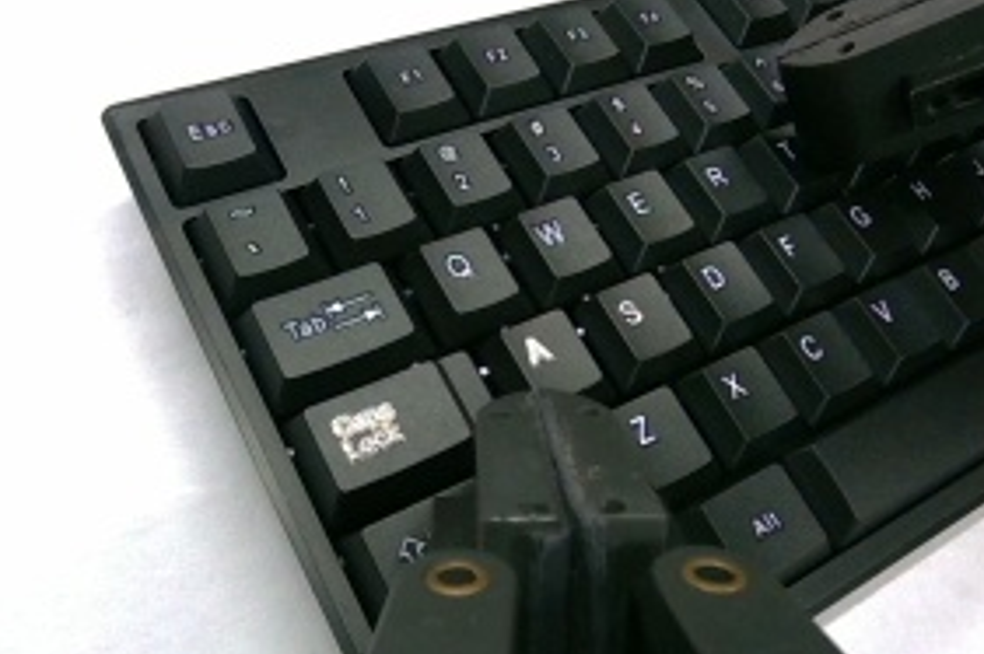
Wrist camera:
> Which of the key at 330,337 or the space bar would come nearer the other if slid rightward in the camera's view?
the key
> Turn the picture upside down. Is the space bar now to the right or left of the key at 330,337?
left
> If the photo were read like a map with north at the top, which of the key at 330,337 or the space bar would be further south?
the space bar
